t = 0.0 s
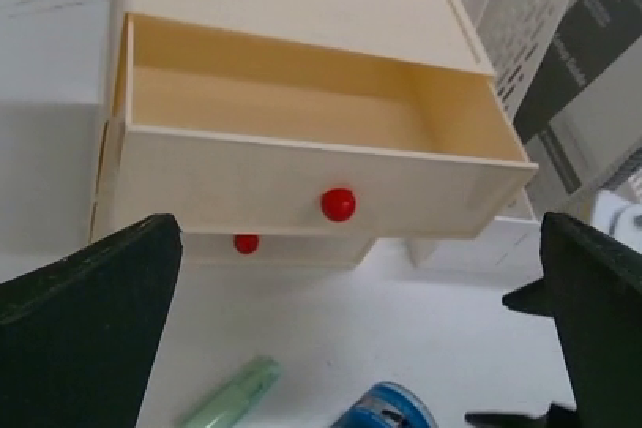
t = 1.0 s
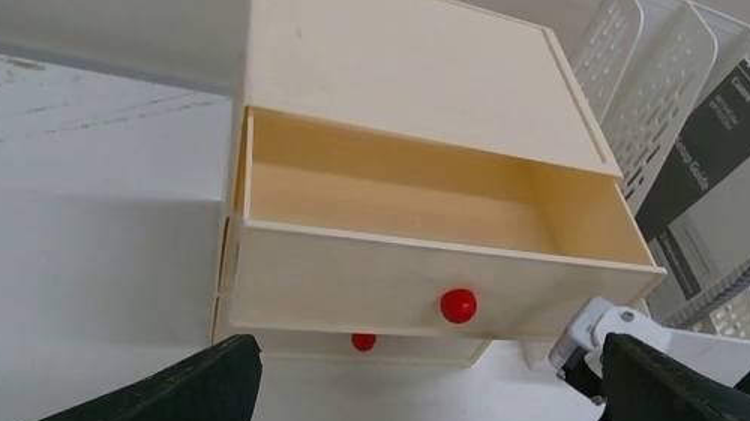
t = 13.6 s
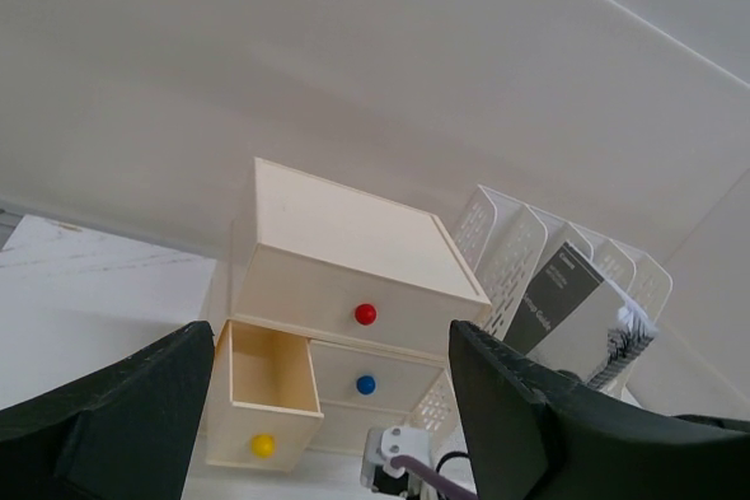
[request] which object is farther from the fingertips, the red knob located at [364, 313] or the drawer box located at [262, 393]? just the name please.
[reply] the drawer box
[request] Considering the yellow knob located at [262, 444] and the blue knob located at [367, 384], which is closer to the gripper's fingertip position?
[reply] the yellow knob
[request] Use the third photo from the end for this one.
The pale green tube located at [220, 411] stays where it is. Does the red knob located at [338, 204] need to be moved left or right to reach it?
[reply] left
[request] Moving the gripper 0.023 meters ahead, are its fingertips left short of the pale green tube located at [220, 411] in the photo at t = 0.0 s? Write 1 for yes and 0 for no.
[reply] 1
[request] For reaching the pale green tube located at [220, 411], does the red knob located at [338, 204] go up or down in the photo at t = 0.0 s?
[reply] down
